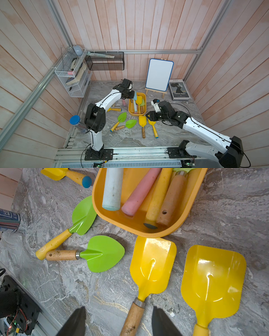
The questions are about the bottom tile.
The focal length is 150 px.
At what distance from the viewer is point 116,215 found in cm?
24.4

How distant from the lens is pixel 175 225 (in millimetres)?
190

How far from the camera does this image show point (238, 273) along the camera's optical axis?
0.199 metres

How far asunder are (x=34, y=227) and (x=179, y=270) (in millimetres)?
417

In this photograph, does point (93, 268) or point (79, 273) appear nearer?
point (93, 268)

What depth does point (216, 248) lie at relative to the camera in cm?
21.1

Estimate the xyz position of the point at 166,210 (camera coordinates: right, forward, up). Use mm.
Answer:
(47, 223, 61)

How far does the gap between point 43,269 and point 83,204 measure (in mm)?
202

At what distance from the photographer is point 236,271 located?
0.202 meters

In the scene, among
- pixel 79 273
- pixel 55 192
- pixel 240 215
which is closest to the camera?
pixel 240 215

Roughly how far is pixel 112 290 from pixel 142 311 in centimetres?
7.2

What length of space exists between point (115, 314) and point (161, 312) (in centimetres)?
21.5

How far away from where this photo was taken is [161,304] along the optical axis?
0.842 ft

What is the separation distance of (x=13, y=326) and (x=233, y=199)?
0.561m

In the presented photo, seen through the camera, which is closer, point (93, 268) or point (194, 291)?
point (194, 291)

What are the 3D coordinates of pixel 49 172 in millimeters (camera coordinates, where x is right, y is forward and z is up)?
(-245, 372, 212)

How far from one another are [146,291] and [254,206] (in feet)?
0.640

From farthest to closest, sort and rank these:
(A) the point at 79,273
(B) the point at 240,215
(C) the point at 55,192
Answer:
(C) the point at 55,192, (A) the point at 79,273, (B) the point at 240,215

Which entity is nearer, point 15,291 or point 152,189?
point 152,189

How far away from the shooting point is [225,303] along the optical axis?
0.217 meters

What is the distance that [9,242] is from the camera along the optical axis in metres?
0.460

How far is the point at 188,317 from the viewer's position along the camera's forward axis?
24.1 cm

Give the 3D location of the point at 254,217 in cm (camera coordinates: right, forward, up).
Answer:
(16.2, 21.3, 4.5)
